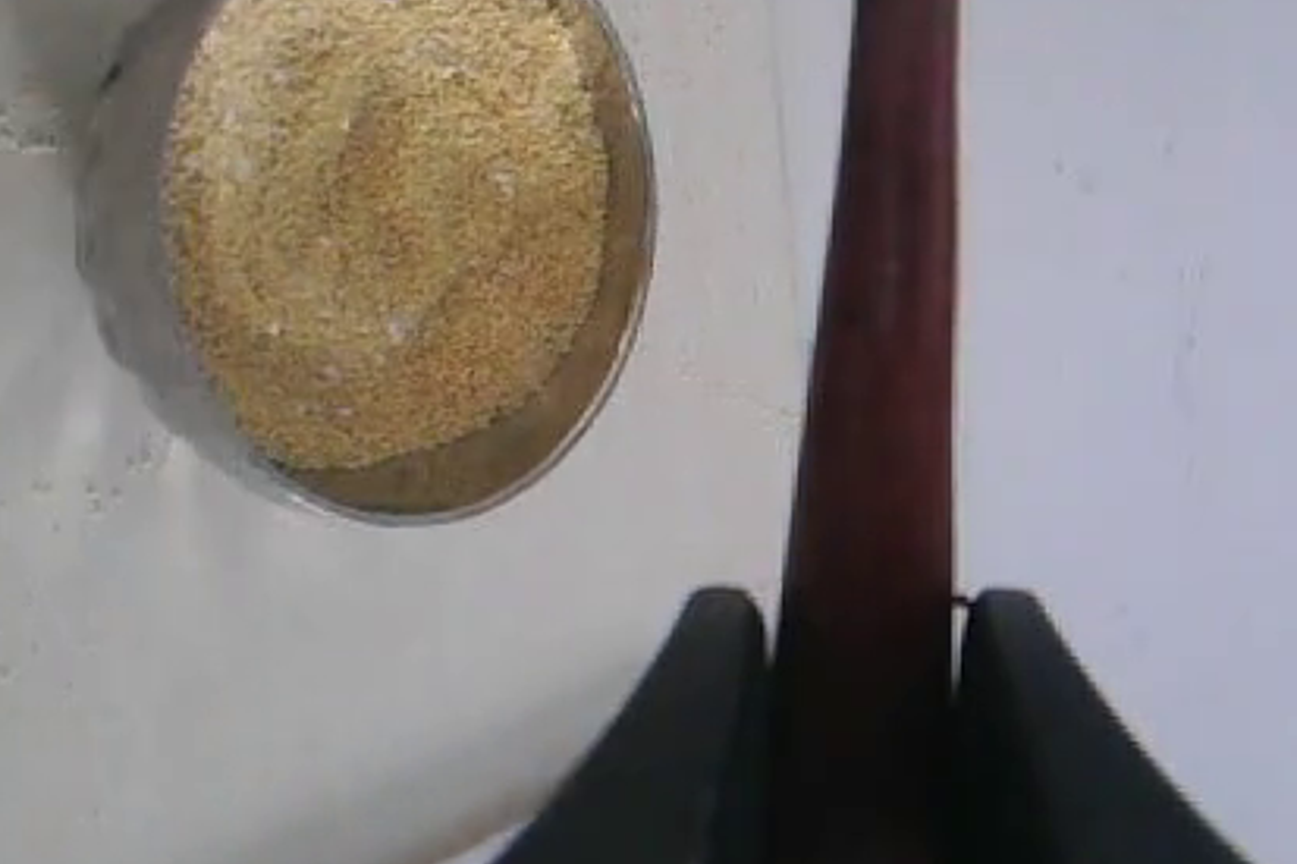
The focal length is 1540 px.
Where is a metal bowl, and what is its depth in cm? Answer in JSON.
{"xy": [460, 479], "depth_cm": 36.3}
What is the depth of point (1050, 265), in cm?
51.1
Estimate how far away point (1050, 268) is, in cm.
51.1
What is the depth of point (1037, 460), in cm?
53.2
